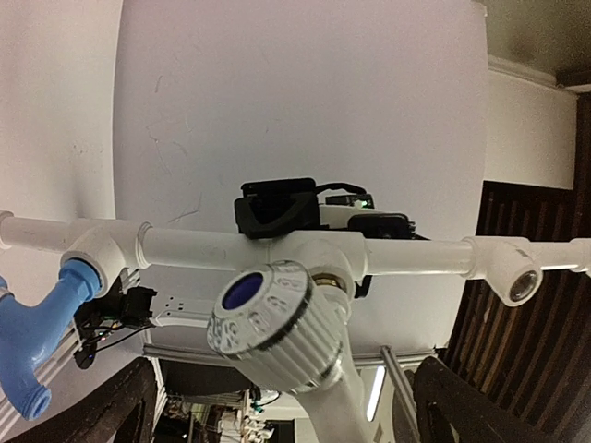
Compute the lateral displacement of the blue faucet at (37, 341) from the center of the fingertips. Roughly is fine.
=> 12 cm to the left
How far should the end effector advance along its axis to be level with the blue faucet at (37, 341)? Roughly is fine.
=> 1 cm
